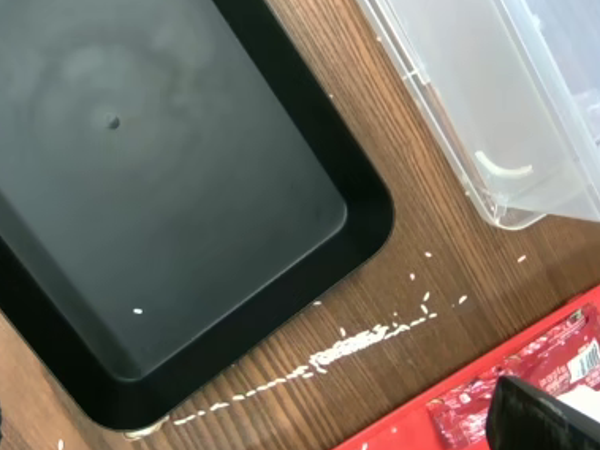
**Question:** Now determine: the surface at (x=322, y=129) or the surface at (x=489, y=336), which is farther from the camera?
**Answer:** The surface at (x=489, y=336).

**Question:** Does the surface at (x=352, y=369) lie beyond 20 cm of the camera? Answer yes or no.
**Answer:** Yes.

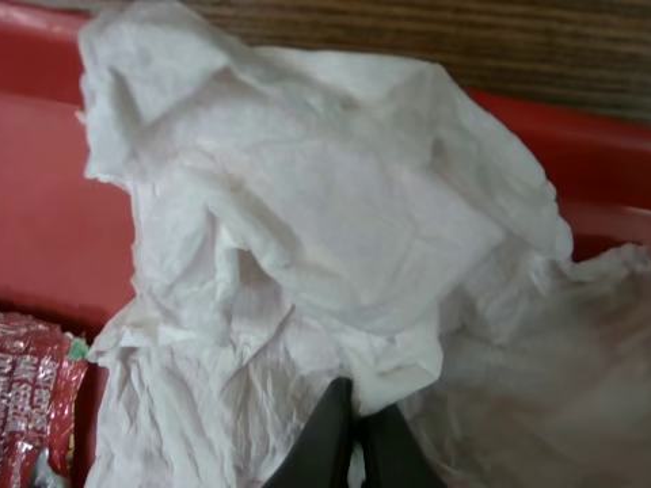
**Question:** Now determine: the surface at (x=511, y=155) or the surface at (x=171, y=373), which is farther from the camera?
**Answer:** The surface at (x=171, y=373).

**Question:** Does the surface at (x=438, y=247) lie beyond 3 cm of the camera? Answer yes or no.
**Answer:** Yes.

